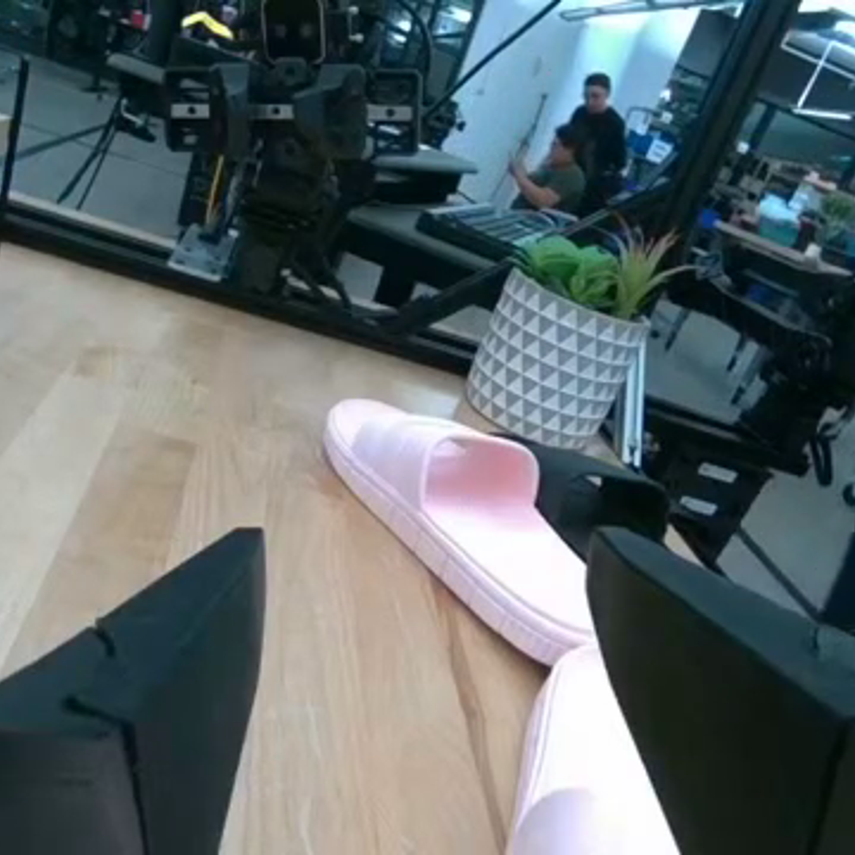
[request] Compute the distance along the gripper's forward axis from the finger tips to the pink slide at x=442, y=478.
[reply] 31.8 cm.
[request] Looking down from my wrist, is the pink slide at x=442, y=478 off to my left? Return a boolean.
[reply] False
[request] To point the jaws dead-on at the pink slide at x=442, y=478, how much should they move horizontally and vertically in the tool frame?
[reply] Right by 3.3 cm, down by 12.3 cm.
